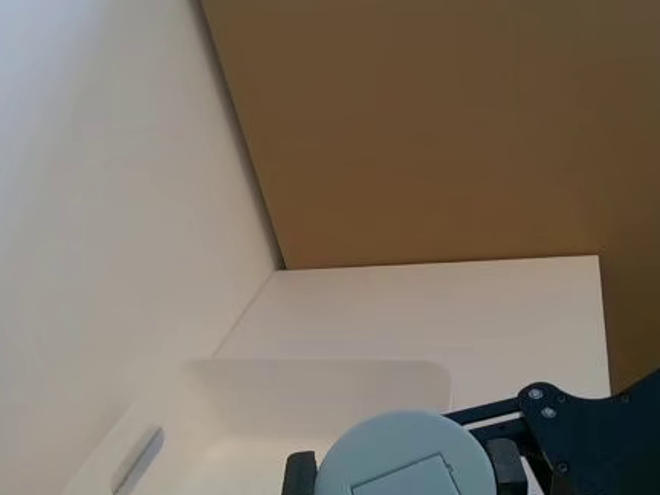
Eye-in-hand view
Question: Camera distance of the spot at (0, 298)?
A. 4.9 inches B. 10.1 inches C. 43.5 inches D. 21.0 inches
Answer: D. 21.0 inches

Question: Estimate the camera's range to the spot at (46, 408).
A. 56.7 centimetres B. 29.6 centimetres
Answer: A. 56.7 centimetres

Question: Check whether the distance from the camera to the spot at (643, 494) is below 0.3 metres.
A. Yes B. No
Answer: A. Yes

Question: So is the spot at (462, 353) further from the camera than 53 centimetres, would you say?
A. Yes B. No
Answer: A. Yes

